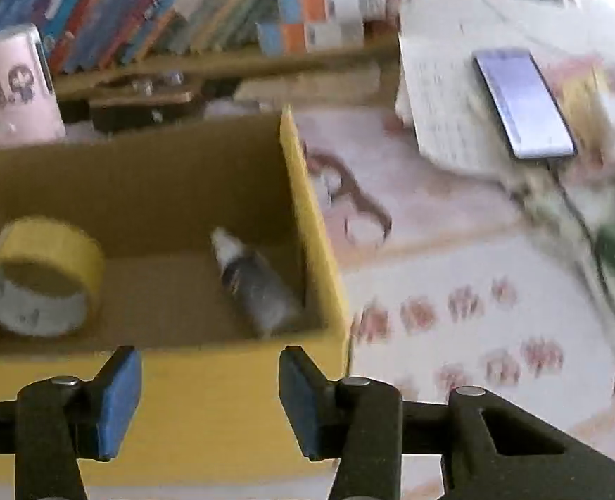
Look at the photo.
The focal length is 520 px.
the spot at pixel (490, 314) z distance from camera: 367 mm
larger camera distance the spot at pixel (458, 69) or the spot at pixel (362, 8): the spot at pixel (362, 8)
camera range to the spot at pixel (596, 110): 491 mm
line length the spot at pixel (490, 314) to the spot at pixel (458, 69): 313 mm
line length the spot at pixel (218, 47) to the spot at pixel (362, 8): 217 mm
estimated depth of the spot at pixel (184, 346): 349 mm
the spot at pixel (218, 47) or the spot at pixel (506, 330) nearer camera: the spot at pixel (506, 330)
